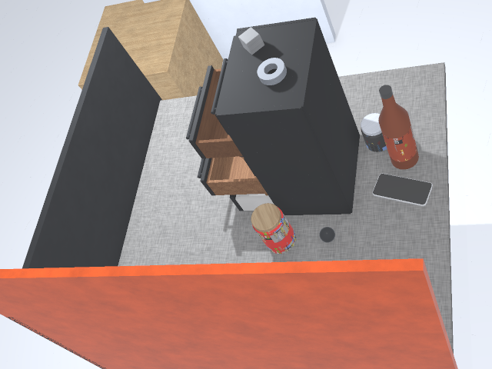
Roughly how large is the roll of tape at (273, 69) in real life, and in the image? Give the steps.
Real size: about 6.1 cm
Opposite edges: (259, 77), (284, 65)
Size in the image = sqrt((284 - 259)^2 + (77 - 65)^2) = 28 px
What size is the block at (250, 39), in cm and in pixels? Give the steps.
Real size: about 5.3 cm
Opposite edges: (244, 31), (258, 49)
Size in the image = sqrt((258 - 244)^2 + (49 - 31)^2) = 23 px
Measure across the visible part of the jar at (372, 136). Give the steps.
Real size: about 10.7 cm
Opposite edges: (368, 115), (376, 151)
Size in the image = sqrt((376 - 368)^2 + (151 - 115)^2) = 37 px
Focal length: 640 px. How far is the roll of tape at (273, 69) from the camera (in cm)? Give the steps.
Depth = focal length * real size / size in the image = 640 * 6.1 / 28 = 139.4 cm
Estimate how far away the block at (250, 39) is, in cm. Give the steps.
Depth = focal length * real size / size in the image = 640 * 5.3 / 23 = 147.5 cm
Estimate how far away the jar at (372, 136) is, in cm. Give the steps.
Depth = focal length * real size / size in the image = 640 * 10.7 / 37 = 185.1 cm
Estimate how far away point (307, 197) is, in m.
1.697
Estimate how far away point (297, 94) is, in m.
1.383
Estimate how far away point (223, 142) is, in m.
1.556
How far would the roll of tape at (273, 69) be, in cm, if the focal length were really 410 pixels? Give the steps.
Depth = focal length * real size / size in the image = 410 * 6.1 / 28 = 89.3 cm
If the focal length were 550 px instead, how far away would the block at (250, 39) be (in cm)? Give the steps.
Depth = focal length * real size / size in the image = 550 * 5.3 / 23 = 126.7 cm
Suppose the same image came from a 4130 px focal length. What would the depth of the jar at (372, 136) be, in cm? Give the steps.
Depth = focal length * real size / size in the image = 4130 * 10.7 / 37 = 1194.4 cm
